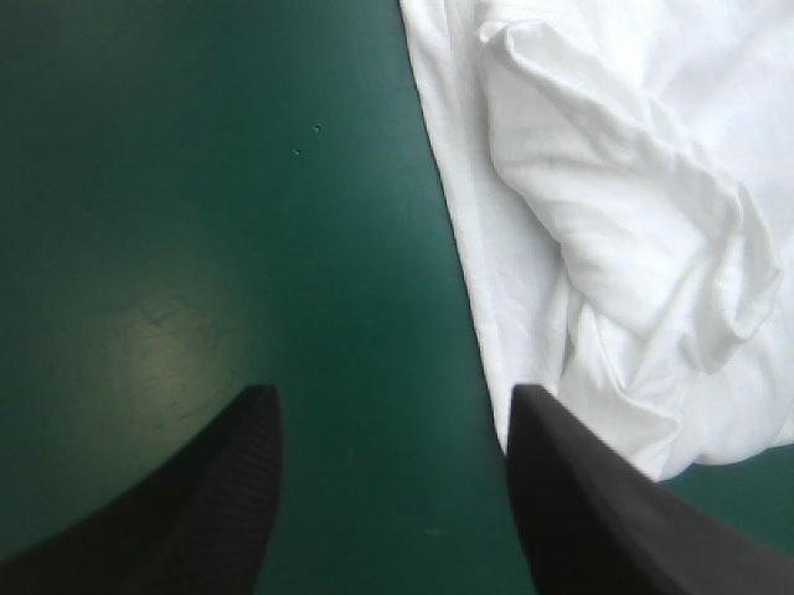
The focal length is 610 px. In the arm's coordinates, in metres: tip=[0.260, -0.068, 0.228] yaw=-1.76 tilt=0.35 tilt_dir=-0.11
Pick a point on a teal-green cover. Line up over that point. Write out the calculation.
Teal-green cover: at (186, 186)
Going straight down, the gripper lands at: (405, 331)
Offset right in the image ≈ -0.095 m
Offset up in the image ≈ 0.067 m
Image right, in the arm's axes = (cos(yaw), sin(yaw)) = (cos(-1.76), sin(-1.76)) = (-0.188, -0.982)
Image up, in the arm's axes = (-sin(yaw), cos(yaw)) = (0.982, -0.188)
Move = offset right × image right + offset up × image up = -0.095 × (-0.188, -0.982) + 0.067 × (0.982, -0.188) = (0.084, 0.081) m
Target = tip + move = (0.260, -0.068) + (0.084, 0.081) = (0.344, 0.013) m
Length of the move = √(0.084² + 0.081²) = 0.117 m
Lined up before the move (within 0.02 m)? 0.117 ≥ 0.02, so no
